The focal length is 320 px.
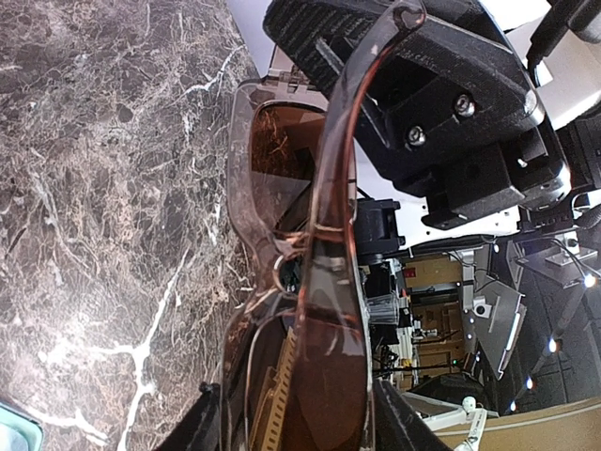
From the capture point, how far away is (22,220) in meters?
0.134

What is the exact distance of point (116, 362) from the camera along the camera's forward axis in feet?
0.583

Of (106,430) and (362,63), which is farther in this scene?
(106,430)

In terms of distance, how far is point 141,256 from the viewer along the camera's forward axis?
21.6cm

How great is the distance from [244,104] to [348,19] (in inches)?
2.15

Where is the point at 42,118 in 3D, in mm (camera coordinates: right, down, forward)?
(-153, -66, 148)

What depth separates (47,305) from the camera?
0.141 meters

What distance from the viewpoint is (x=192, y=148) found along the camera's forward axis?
28.8 cm

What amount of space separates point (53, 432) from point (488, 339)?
0.851 m

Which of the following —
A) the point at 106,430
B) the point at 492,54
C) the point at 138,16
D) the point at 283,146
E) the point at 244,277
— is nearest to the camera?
the point at 492,54

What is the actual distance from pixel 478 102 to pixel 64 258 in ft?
0.698

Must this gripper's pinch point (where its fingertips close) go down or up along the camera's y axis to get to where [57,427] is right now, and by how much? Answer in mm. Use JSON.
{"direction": "down", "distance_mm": 60}

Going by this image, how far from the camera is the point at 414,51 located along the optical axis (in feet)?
0.236

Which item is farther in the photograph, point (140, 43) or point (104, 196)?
point (140, 43)

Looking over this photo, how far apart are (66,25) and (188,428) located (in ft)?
0.828

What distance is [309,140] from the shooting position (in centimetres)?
11.4

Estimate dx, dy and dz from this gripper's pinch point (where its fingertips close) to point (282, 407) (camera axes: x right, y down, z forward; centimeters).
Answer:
(-0.5, -0.2, -0.9)

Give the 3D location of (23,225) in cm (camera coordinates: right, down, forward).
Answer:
(-14.8, -0.1, 13.4)

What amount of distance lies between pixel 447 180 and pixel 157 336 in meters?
0.214

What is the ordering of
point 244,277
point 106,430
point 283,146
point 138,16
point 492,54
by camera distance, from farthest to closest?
point 244,277 > point 138,16 > point 106,430 > point 283,146 > point 492,54

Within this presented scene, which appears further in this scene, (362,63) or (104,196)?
(104,196)

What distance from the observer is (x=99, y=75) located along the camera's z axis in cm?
19.0

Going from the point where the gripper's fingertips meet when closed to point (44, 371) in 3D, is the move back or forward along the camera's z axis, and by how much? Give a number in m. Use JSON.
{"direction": "forward", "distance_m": 0.037}

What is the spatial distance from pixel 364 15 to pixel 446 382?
9.562ft

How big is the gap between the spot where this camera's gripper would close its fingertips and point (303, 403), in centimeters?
1.0

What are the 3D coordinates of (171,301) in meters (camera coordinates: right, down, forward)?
(-0.095, 0.058, 0.237)

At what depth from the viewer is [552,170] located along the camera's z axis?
81 mm
